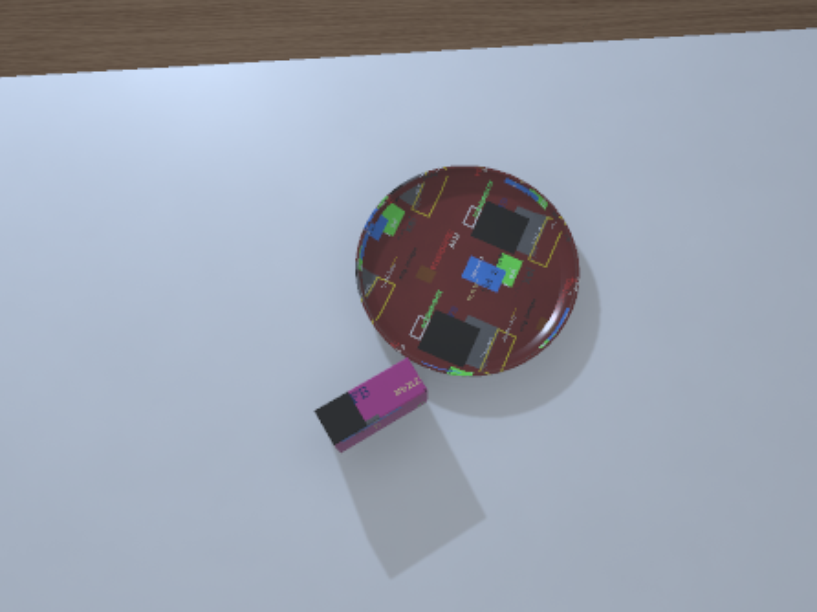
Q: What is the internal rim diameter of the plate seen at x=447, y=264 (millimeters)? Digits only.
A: 136
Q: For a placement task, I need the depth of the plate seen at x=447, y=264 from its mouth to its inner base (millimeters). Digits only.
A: 10
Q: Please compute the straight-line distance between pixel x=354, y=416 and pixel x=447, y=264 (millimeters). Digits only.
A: 120
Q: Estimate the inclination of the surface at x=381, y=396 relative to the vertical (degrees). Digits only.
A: 90
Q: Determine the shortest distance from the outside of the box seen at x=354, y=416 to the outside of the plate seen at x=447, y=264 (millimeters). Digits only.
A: 4
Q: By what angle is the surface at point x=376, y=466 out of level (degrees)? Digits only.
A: 0
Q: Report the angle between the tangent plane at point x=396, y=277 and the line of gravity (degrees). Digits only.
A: 90
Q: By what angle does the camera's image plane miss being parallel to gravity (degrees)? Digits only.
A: 72
